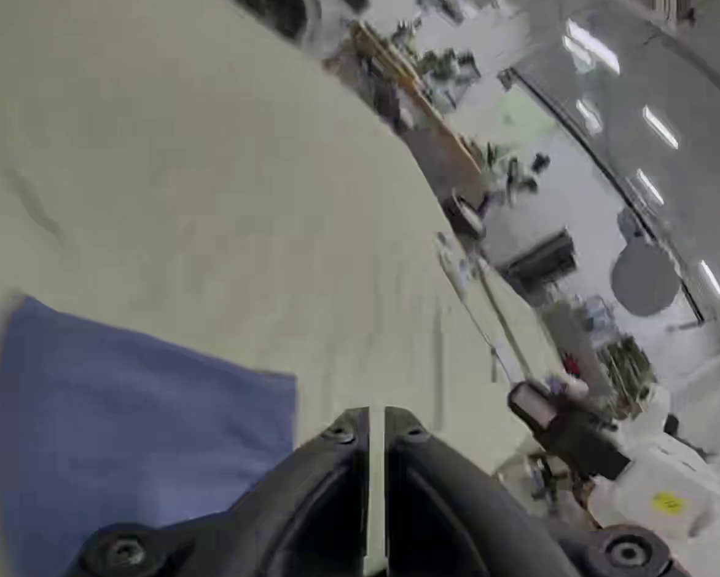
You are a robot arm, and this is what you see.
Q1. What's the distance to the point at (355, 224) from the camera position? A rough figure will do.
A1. 25 in

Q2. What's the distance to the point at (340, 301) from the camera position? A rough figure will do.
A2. 19 in

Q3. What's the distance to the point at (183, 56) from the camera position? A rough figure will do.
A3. 16 in

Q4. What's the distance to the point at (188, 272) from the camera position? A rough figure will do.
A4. 11 in

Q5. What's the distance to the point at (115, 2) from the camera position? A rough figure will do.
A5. 12 in

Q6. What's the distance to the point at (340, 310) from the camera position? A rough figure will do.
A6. 18 in

